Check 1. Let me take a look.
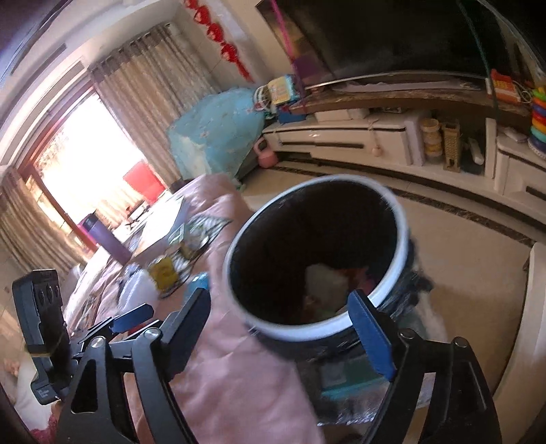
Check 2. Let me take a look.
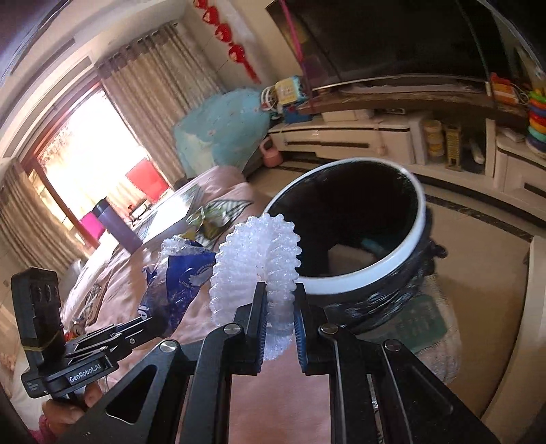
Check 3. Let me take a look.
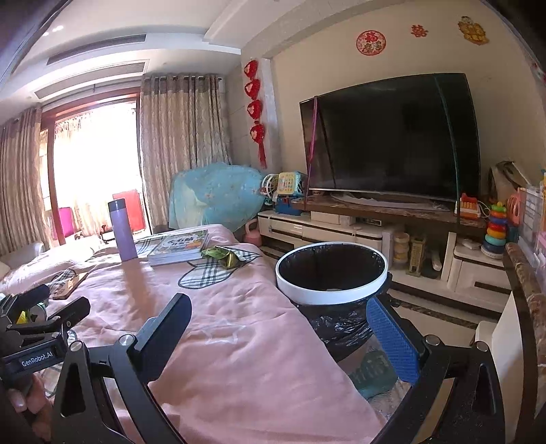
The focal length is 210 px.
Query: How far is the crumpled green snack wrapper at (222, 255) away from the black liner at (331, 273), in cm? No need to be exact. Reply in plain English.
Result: Just about 25 centimeters.
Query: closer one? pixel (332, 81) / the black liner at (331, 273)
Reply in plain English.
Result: The black liner at (331, 273) sits closer.
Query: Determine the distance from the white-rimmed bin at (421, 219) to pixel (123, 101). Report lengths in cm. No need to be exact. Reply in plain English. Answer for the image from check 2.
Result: Estimated: 274 centimeters.
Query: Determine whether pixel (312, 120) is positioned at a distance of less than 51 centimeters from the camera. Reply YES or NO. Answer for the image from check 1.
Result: NO
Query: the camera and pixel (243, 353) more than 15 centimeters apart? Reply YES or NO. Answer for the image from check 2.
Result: NO
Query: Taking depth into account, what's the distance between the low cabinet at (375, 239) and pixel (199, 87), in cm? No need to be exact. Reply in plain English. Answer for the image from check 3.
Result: Somewhere around 279 centimeters.
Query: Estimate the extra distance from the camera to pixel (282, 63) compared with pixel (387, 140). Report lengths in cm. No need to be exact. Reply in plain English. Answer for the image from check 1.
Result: Roughly 43 centimeters farther from the camera.
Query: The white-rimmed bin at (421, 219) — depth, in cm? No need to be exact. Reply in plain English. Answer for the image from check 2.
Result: Somewhere near 16 centimeters.
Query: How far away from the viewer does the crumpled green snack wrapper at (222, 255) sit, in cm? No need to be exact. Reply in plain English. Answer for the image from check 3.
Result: Roughly 48 centimeters from the viewpoint.
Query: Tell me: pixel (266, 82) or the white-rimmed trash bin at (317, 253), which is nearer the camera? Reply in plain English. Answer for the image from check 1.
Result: The white-rimmed trash bin at (317, 253).
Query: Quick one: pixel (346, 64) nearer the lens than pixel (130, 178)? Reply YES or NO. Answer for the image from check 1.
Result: YES
